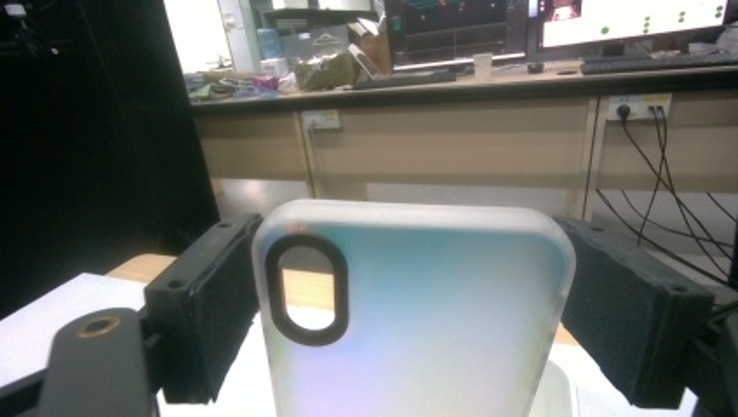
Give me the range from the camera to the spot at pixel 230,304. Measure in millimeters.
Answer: Around 81 millimeters
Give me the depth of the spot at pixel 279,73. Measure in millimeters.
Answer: Around 1930 millimeters
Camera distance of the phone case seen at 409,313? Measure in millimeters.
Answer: Around 82 millimeters
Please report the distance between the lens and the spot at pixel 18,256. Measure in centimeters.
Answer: Around 109.4 centimeters
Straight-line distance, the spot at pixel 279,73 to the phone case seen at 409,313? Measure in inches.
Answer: Around 80.1 inches
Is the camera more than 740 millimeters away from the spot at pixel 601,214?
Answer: Yes
